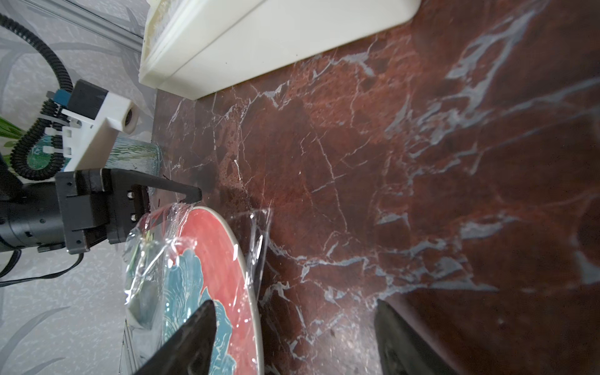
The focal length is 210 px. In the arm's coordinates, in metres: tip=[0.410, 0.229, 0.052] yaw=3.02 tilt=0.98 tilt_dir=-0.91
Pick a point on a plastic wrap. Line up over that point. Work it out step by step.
Plastic wrap: pixel (186, 258)
Spot straight below the gripper: (347, 290)
Gap right in the picture ≈ -0.214 m
Gap up in the picture ≈ -0.004 m
Picture right, in the arm's axes = (cos(yaw), sin(yaw)) = (cos(3.02), sin(3.02)) = (-0.993, 0.121)
Picture up, in the arm's axes = (-sin(yaw), cos(yaw)) = (-0.121, -0.993)
Move = gap right * picture right + gap up * picture up = -0.214 * (-0.993, 0.121) + (-0.004) * (-0.121, -0.993) = (0.213, -0.022) m
Target = tip + move = (0.410, 0.229) + (0.213, -0.022) = (0.623, 0.207) m
Distance to move = sqrt(0.213^2 + (-0.022)^2) = 0.214 m
Lined up before moving (within 0.02 m)? 0.214 >= 0.02, so no
